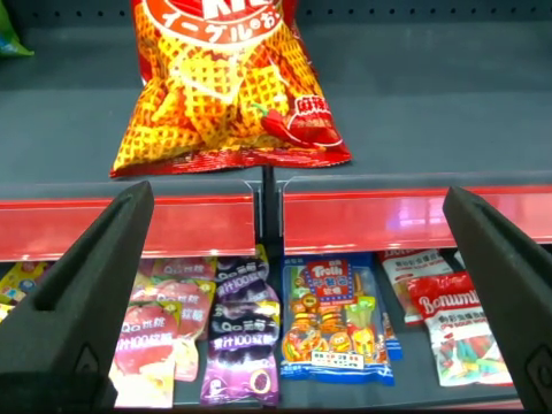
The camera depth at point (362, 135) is 28.7 cm.
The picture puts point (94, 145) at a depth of 27.9 cm.
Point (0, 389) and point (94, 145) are 24.9 cm apart.
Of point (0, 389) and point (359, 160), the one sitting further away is point (359, 160).
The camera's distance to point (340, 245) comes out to 25.0 cm.
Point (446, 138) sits 28.6 cm from the camera.
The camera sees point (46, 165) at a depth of 26.1 cm.
